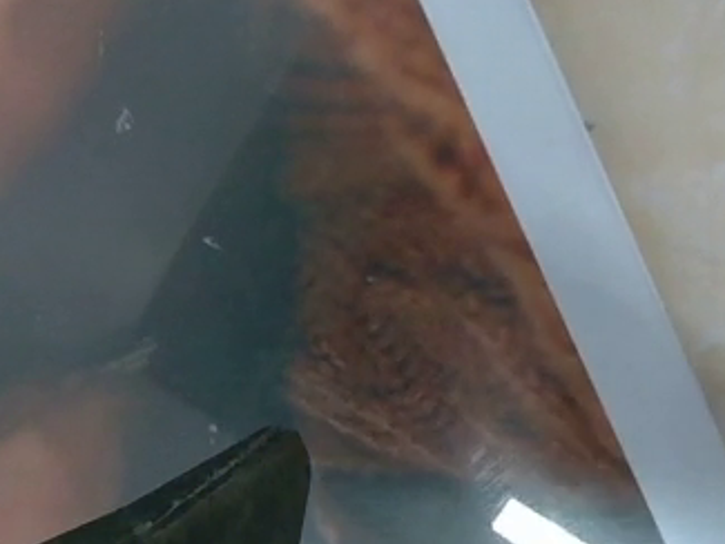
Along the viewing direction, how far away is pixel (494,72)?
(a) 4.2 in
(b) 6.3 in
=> (b)
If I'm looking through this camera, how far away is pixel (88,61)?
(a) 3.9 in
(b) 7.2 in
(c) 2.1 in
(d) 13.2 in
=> (b)
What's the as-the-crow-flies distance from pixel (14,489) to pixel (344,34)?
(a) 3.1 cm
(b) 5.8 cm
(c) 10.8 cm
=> (c)
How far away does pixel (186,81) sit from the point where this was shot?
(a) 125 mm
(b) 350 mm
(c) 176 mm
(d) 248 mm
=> (c)
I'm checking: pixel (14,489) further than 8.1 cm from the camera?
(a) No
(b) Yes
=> (b)
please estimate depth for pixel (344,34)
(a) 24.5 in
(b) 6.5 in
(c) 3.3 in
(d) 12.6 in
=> (b)
